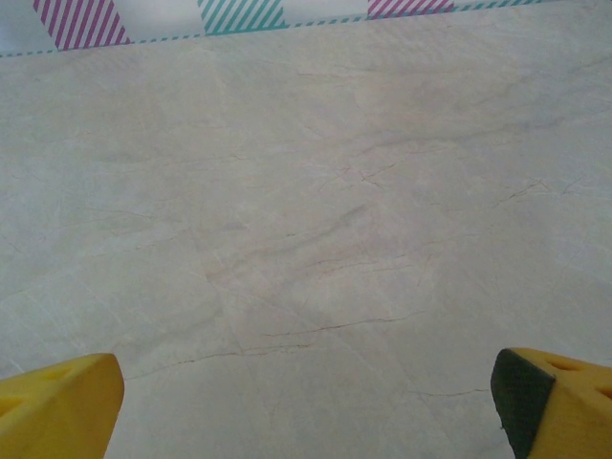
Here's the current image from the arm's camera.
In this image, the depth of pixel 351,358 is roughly 16.1 centimetres.
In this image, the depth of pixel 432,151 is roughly 23.8 centimetres.
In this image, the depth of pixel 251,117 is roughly 28.1 centimetres.
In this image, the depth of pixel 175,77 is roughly 33.3 centimetres.
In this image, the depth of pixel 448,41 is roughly 32.4 centimetres.
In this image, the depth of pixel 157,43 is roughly 38.3 centimetres.
